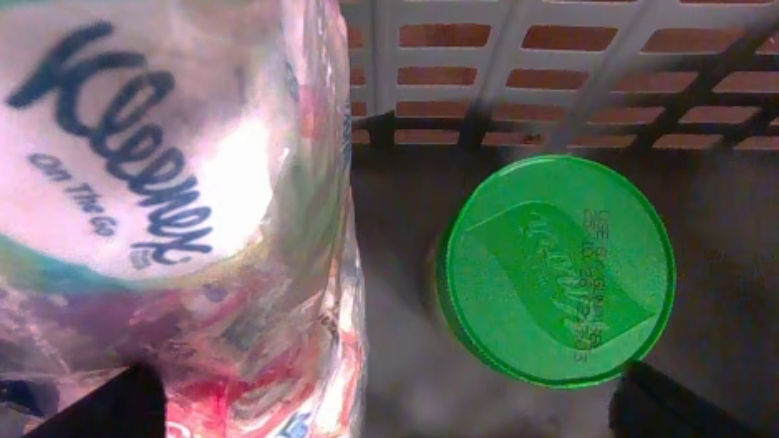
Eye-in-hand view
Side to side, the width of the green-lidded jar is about 0.063 metres.
